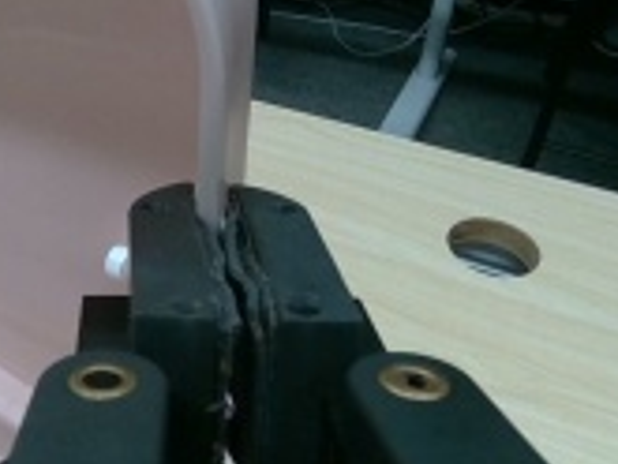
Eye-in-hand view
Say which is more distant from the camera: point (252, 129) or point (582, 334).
point (252, 129)

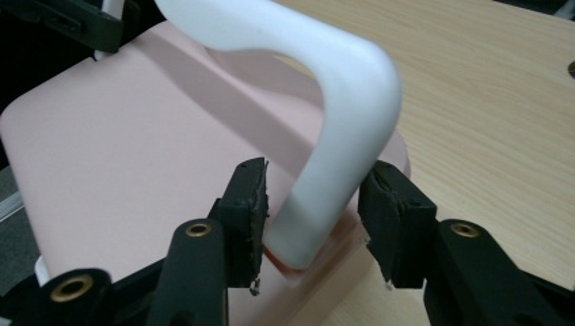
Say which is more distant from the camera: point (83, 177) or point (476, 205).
point (476, 205)

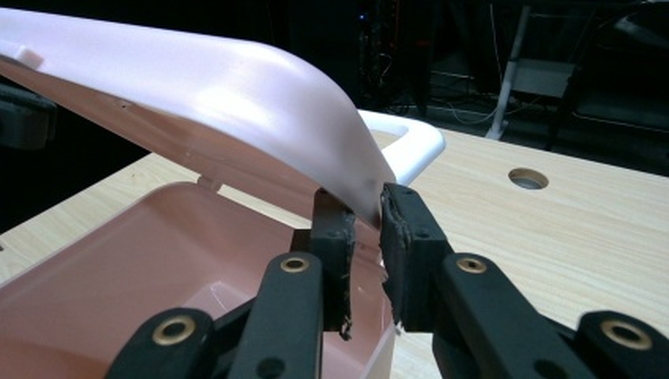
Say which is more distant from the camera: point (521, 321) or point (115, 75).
point (115, 75)

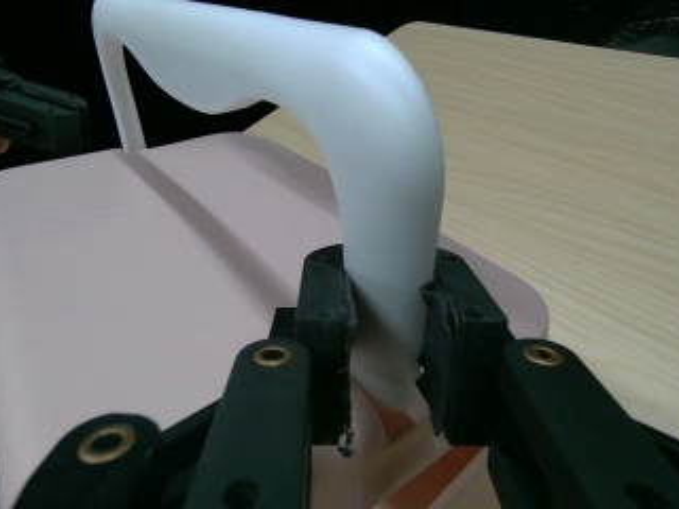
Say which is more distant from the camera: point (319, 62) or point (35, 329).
point (35, 329)

